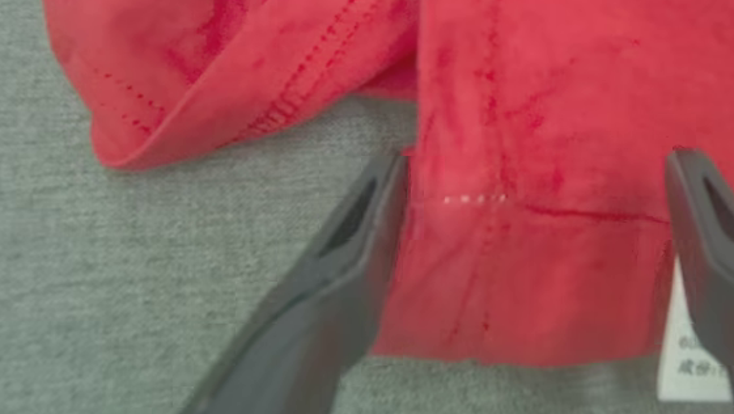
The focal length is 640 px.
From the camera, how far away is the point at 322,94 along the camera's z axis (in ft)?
0.43

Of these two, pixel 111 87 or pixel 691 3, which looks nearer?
pixel 691 3

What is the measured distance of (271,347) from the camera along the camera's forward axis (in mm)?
77

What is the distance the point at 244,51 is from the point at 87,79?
0.114ft

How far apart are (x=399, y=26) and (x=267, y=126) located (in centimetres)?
3.3

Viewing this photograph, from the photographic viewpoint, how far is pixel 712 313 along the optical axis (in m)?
0.08

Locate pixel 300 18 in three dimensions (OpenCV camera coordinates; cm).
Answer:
(-1.3, -3.7, 12.7)

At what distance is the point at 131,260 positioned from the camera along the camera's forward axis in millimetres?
140

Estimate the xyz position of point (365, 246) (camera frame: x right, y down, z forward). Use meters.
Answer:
(0.000, 0.005, 0.091)

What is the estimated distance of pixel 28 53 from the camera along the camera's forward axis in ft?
0.52

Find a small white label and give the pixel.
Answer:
(692,349)

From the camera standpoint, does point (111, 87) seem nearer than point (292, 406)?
No

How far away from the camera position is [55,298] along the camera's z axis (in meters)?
0.14

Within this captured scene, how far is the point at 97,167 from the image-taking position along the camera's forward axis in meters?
0.15

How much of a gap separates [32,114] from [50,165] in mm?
13

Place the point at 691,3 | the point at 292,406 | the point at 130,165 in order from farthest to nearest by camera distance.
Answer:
the point at 130,165 > the point at 691,3 > the point at 292,406

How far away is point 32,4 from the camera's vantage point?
16.4 centimetres
